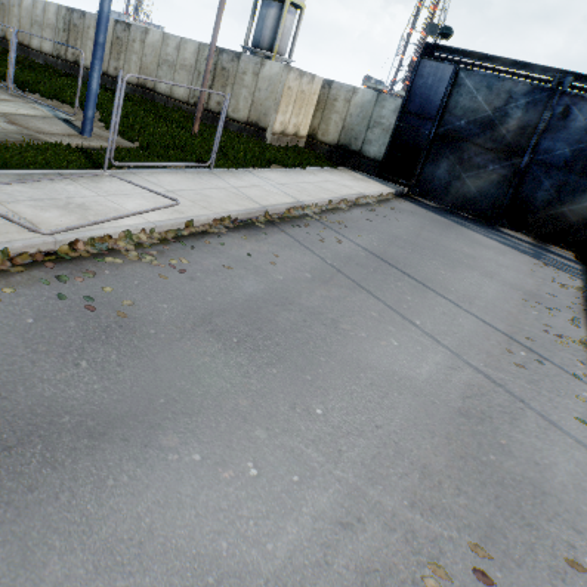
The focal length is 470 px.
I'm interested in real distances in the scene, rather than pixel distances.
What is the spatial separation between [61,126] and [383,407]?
12301 millimetres

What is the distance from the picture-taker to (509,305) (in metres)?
10.4

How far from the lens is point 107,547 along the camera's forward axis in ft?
10.6

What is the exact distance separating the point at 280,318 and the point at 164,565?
3851 millimetres

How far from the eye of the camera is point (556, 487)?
5289mm

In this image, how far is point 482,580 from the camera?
13.0ft

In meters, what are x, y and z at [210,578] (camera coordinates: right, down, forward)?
(-0.55, 1.81, 3.28)

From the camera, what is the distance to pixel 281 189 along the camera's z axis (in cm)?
1351

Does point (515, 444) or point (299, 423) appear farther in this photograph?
point (515, 444)

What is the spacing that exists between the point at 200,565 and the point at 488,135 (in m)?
19.9

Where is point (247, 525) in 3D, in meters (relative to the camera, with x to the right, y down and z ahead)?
(-0.35, 1.68, 3.71)

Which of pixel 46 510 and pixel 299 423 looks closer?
pixel 46 510

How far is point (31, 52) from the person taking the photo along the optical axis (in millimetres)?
26674

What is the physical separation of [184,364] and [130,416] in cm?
98

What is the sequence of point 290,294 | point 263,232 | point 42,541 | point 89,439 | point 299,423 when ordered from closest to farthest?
point 42,541 < point 89,439 < point 299,423 < point 290,294 < point 263,232

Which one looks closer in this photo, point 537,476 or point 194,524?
point 194,524

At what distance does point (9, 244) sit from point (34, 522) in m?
3.97

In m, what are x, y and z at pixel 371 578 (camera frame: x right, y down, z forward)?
(0.54, 1.99, 3.66)

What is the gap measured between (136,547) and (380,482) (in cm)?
220

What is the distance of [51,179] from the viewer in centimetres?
856

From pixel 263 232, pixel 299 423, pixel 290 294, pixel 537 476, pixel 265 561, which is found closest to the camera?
pixel 265 561

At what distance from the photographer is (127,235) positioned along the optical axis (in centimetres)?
758

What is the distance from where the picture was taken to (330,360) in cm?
618
